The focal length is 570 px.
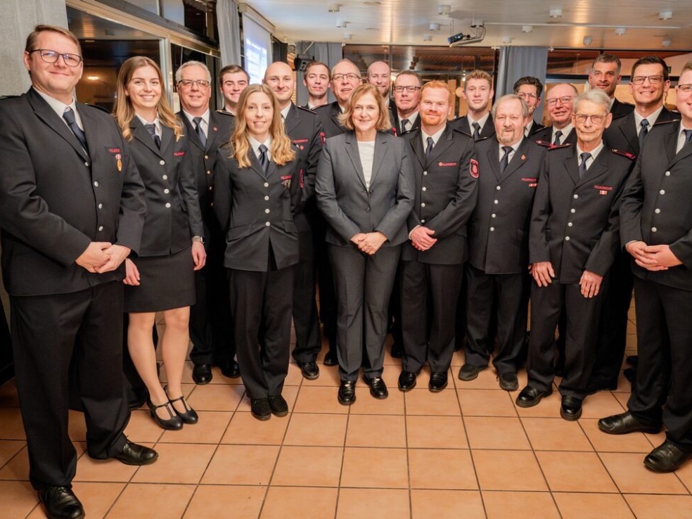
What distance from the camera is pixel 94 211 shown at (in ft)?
7.94

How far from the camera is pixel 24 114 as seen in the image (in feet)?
7.35

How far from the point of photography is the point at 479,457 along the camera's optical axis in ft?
9.31

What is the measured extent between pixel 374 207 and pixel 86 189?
58.9 inches

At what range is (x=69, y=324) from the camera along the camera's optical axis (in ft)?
7.92

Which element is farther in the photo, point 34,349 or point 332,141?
point 332,141

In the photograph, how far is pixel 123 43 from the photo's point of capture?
608cm

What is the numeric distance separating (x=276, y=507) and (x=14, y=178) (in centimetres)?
168

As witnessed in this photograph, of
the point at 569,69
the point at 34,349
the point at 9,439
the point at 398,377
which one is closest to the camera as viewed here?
the point at 34,349

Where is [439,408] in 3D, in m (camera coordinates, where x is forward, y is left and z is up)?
(3.35, -0.55, -0.87)

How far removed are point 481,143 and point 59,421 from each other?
2651 mm

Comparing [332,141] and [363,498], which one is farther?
[332,141]

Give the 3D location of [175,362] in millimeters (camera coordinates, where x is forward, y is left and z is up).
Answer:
(3207, 939, -569)

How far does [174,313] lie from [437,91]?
1934 mm

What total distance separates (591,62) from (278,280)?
1331cm

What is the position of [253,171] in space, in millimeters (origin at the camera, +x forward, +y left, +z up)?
(3034, 484, 460)

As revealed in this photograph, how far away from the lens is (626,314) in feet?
11.5

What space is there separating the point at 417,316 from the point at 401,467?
1066mm

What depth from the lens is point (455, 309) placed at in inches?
140

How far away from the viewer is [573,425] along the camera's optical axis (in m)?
3.14

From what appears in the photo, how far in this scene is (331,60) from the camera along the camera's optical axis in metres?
13.5

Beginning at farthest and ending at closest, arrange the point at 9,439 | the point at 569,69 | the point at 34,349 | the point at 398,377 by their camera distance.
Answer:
the point at 569,69 > the point at 398,377 > the point at 9,439 > the point at 34,349
